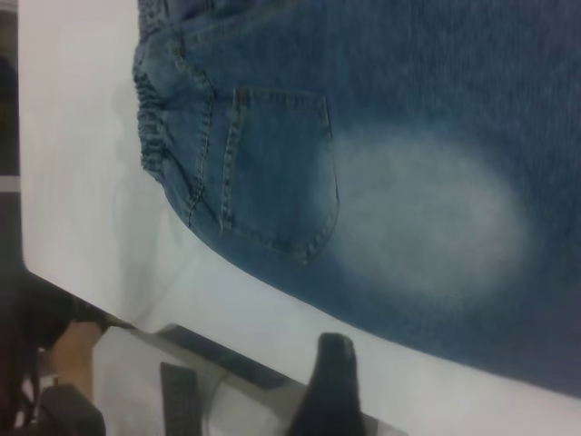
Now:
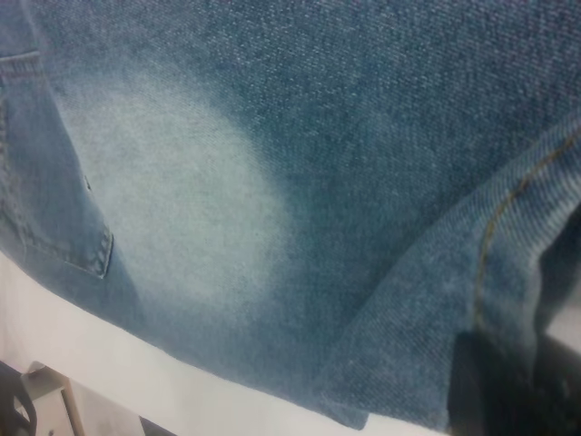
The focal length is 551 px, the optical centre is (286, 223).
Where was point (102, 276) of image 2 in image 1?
[305, 262]
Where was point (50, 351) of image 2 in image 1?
[197, 316]
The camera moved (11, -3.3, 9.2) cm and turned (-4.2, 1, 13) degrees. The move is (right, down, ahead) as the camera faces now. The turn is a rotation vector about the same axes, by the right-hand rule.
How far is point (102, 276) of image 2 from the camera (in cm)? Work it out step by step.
Same point in image 1: (305, 262)
Lens distortion: small
Corrected for the turn = (305, 262) rotated by (4.2, -1, -13) degrees = (299, 218)
Disparity in x = 299 - 102 = 197 px
Pixels from centre = 299 - 286 = 13 px
Depth = (focal length × move right - pixels from centre × move ahead) / disparity = (551 × 11 - 13 × 9.2) / 197 = (6061 - 119.6) / 197 = 5941.4 / 197 = 30.2 cm
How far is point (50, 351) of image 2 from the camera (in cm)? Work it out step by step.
Same point in image 1: (197, 316)
Lens distortion: small
Corrected for the turn = (197, 316) rotated by (4.2, -1, -13) degrees = (207, 294)
Disparity in x = 207 - 50 = 157 px
Pixels from centre = 207 - 286 = -79 px
Depth = (focal length × move right - pixels from centre × move ahead) / disparity = (551 × 11 - (-79) × 9.2) / 157 = (6061 - (-726.8)) / 157 = 6787.8 / 157 = 43.2 cm
